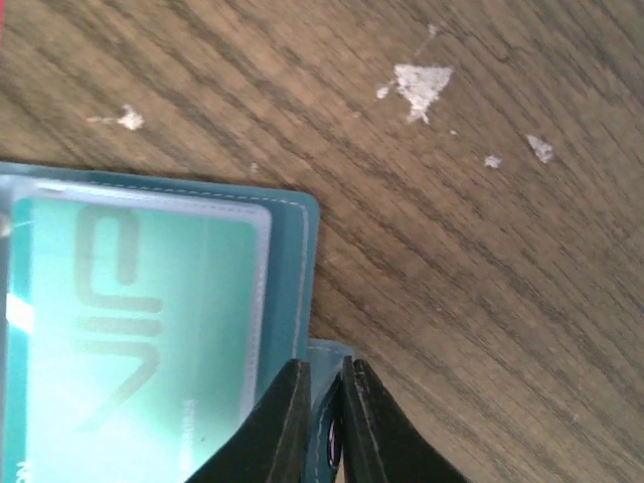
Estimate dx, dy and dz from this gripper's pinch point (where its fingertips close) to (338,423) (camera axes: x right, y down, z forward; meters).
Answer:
(0.003, 0.006, -0.009)

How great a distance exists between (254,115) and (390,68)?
4.0cm

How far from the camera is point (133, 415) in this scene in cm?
9.7

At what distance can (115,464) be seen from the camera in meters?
0.097

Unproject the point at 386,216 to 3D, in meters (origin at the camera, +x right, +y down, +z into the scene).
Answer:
(0.019, -0.007, 0.114)

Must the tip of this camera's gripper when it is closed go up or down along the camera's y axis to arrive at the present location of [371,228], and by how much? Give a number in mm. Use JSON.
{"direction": "up", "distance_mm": 38}

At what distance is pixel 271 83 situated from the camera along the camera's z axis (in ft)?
0.340

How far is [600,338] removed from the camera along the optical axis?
13.2cm

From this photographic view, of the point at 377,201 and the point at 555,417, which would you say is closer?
the point at 377,201

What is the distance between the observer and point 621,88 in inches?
4.69

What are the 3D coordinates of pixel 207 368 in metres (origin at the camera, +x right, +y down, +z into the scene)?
(-0.028, 0.032, 0.099)

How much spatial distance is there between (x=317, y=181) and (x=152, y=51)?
0.175ft

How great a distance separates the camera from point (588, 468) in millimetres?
139

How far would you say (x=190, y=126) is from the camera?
4.02 inches

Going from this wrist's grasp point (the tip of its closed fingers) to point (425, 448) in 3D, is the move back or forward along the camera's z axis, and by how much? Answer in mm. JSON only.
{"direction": "back", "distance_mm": 39}

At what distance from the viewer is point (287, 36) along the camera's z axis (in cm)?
10.3

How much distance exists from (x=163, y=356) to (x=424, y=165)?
87mm

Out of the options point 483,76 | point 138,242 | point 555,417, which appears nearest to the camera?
point 138,242

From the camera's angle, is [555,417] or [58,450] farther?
[555,417]

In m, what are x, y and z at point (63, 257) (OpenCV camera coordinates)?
(-0.059, 0.004, 0.089)

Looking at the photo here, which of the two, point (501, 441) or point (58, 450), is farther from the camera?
point (501, 441)

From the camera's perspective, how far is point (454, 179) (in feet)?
0.378

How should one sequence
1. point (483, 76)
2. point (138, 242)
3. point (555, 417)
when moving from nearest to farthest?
point (138, 242) < point (483, 76) < point (555, 417)

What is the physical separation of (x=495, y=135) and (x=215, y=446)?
11.7 cm

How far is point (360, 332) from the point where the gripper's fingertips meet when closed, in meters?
0.026

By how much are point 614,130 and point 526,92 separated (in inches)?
1.29
